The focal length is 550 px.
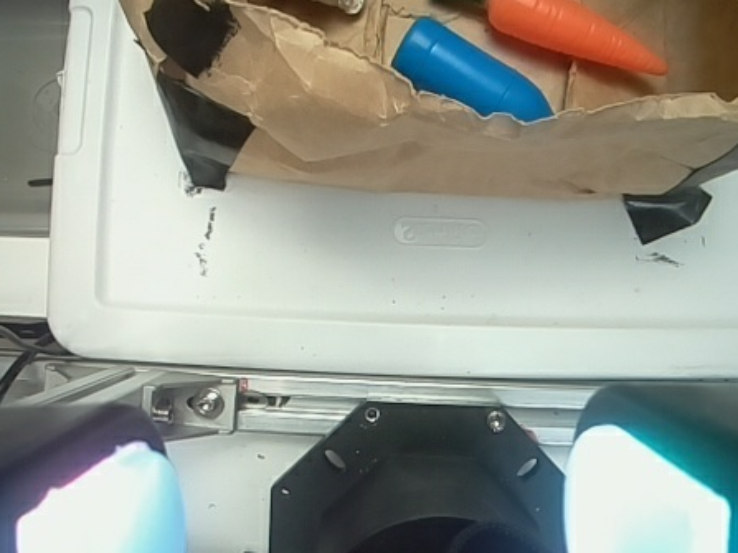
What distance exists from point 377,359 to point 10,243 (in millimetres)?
217

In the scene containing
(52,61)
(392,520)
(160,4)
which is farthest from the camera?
(52,61)

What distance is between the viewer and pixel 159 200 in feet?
0.92

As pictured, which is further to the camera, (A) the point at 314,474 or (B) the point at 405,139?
(A) the point at 314,474

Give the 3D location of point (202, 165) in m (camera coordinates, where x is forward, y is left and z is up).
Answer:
(0.261, 0.081, 0.054)

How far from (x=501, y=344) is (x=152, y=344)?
0.18 meters

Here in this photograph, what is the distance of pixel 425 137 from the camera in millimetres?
167

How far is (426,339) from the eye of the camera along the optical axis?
0.28 m

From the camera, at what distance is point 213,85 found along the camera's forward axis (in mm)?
172

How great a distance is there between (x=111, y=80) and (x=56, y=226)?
0.08m

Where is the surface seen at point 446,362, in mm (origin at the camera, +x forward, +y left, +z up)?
(280, -39, -44)

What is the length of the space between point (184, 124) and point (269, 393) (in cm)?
13.7

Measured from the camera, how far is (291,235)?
281 mm

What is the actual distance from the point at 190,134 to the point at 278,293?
0.09 metres

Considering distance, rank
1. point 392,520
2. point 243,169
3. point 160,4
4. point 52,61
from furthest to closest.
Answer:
point 52,61, point 243,169, point 392,520, point 160,4

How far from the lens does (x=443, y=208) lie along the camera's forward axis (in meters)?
0.28

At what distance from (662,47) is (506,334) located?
176mm

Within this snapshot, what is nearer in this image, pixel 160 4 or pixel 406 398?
pixel 160 4

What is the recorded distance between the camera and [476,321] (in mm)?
281

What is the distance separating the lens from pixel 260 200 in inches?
11.07

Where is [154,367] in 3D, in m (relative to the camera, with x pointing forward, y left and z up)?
(0.284, 0.113, -0.048)

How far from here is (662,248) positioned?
0.28m

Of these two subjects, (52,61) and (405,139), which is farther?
(52,61)
